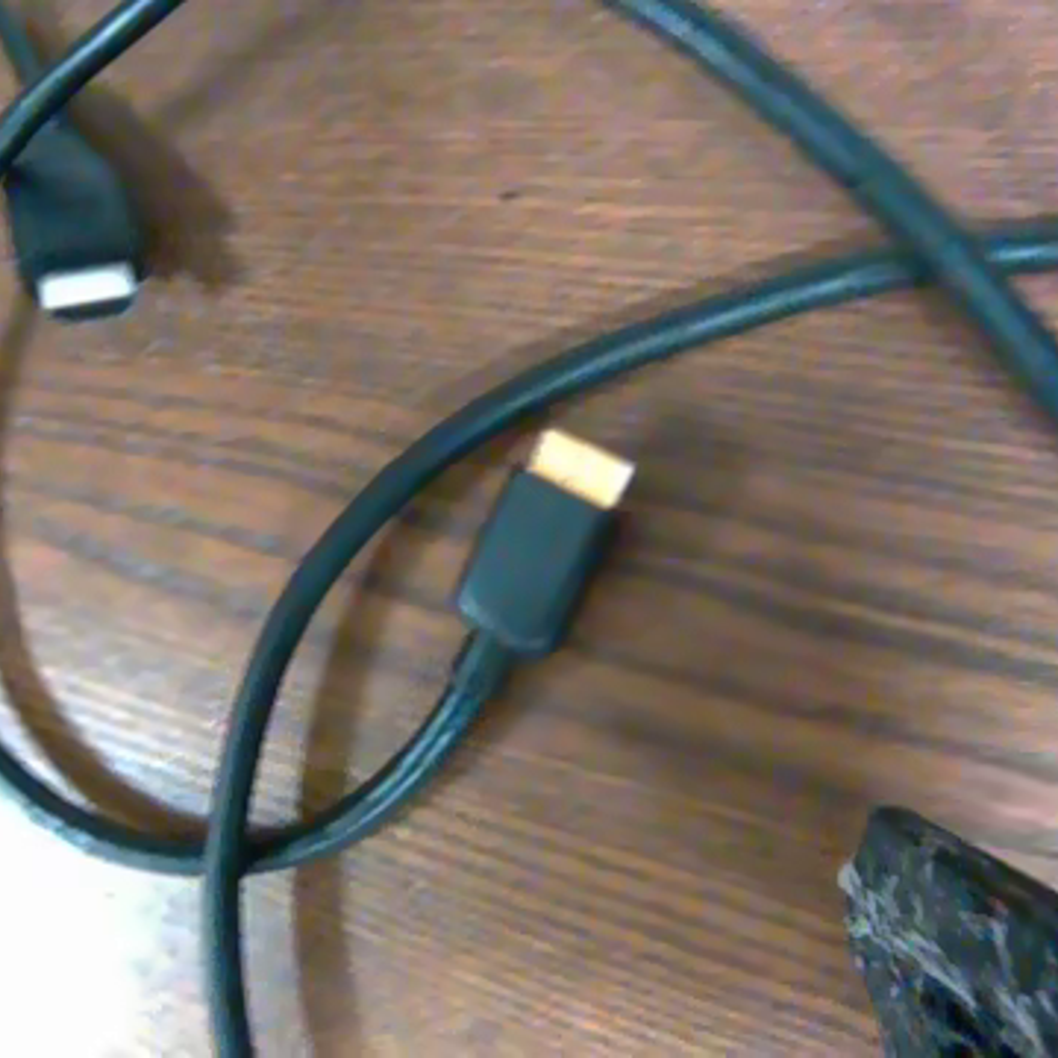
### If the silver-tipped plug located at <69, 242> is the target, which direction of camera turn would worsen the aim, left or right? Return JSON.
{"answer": "right"}

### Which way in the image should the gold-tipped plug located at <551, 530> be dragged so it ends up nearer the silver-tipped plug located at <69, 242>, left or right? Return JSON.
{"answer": "left"}

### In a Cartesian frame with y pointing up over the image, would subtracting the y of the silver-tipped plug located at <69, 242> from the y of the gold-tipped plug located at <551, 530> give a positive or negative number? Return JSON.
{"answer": "negative"}

